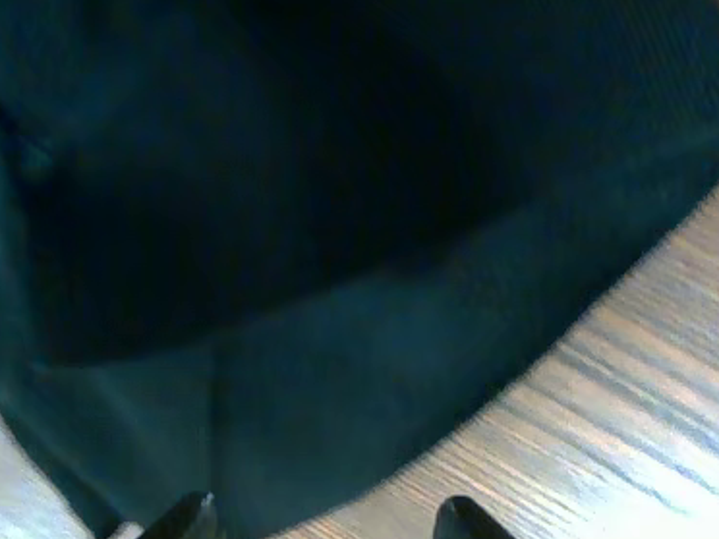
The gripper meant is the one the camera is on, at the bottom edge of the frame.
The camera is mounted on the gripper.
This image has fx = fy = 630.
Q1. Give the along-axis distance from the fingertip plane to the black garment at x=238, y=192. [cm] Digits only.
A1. 8.8

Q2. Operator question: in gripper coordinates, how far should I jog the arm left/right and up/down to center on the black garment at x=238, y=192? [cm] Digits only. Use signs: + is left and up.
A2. (+2.3, +2.8)

